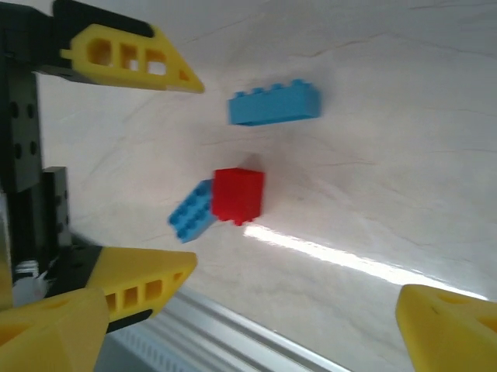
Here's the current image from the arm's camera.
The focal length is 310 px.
If the items were listed from top to bottom as they appear in the image, would the long blue lego at pixel (282, 104) come after the red lego at pixel (237, 186)? no
Suppose you tipped the photo onto its side so its top edge faced right. Which of the red lego at pixel (237, 186) or the long blue lego at pixel (282, 104) would sit nearer the left edge? the red lego
